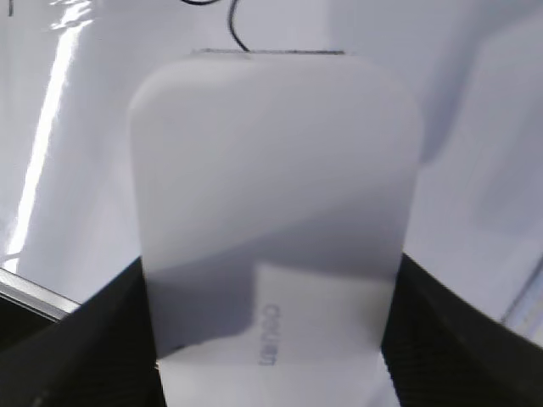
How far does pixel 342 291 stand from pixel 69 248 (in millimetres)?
226

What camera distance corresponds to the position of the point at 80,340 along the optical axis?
7.5 cm

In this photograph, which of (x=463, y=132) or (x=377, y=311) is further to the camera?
(x=463, y=132)

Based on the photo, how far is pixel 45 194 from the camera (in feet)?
0.863

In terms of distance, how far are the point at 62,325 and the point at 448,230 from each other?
0.210 m

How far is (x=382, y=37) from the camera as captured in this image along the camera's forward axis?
21.6 cm

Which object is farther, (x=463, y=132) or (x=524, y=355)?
(x=463, y=132)

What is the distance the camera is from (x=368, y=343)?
0.107 meters

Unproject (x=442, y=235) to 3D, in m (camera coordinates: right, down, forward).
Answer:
(0.096, 0.027, 0.239)

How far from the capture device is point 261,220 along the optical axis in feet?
0.305

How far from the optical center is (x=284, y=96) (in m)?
0.082

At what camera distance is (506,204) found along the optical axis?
0.230 meters

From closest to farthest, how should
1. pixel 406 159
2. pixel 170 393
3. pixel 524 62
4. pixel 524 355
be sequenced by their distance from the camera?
pixel 524 355 → pixel 406 159 → pixel 170 393 → pixel 524 62

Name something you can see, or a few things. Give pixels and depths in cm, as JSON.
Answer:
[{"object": "eraser", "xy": [276, 195], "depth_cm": 9.1}]

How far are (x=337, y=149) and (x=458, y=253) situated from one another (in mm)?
185

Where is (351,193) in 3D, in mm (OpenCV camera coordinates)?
(17, 1, 91)

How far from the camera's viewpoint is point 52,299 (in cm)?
27.4

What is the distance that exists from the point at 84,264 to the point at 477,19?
26.9 centimetres
